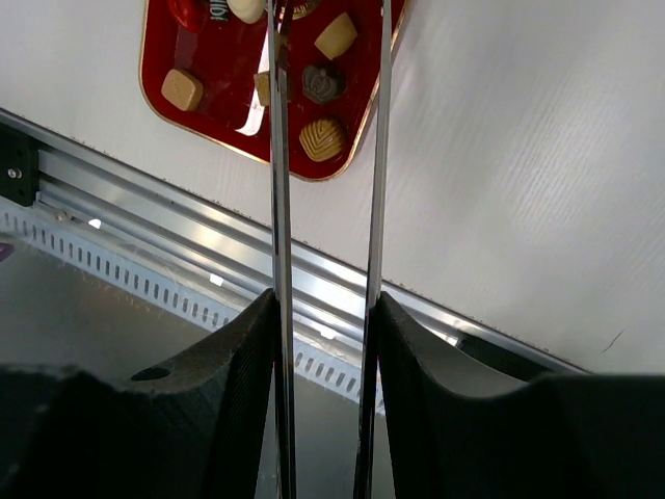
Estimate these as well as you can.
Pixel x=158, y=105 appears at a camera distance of 30 cm.
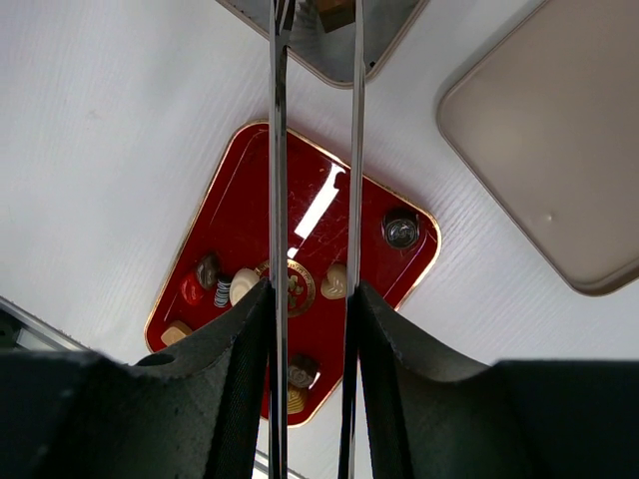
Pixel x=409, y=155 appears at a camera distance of 27 cm.
